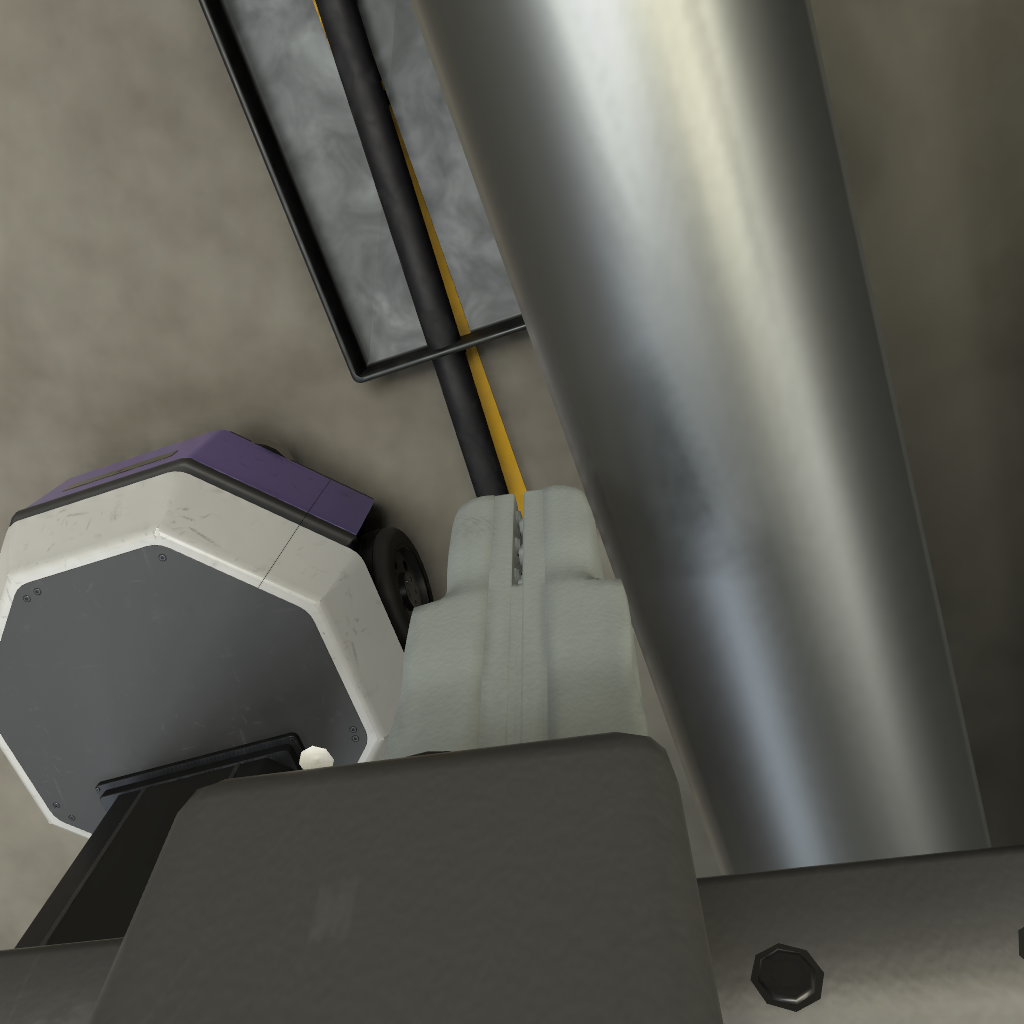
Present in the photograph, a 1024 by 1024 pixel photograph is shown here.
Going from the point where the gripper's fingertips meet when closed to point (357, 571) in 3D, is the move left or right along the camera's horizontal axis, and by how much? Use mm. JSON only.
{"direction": "left", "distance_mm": 167}

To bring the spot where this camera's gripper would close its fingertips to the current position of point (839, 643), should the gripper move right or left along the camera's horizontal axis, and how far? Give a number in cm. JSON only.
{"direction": "right", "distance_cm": 5.3}

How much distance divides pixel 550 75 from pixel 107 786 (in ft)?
3.481

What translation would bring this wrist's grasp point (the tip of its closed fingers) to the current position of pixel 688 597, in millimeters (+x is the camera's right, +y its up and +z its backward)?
(27, -7, -2)

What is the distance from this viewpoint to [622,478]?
6.11 inches

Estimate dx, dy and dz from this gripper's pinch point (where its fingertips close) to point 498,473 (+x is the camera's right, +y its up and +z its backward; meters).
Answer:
(-0.020, 0.054, -0.927)

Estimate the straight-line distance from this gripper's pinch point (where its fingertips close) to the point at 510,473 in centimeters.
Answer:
95.0

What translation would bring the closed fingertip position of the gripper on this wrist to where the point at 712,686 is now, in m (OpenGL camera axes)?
(0.033, -0.024, -0.009)

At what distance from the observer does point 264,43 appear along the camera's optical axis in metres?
0.942

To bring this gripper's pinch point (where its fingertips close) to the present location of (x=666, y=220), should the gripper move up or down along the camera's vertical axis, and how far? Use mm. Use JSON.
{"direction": "up", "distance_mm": 50}

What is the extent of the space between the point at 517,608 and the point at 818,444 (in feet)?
0.186

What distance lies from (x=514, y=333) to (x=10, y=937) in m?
1.286

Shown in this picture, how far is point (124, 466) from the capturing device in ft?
3.394

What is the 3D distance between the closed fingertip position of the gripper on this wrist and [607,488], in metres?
0.018

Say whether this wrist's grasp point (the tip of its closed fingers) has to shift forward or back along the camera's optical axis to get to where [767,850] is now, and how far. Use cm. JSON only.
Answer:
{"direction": "forward", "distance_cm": 2.3}

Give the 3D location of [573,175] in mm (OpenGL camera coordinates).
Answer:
(9, 49, -132)

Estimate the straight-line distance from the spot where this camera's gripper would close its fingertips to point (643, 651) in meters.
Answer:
0.044

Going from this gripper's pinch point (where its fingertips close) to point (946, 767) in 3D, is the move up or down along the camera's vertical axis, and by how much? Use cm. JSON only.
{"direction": "down", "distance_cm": 4.1}

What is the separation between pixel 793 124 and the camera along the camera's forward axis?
131mm

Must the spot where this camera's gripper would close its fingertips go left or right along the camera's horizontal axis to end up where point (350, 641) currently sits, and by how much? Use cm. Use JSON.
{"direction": "left", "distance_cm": 17.3}
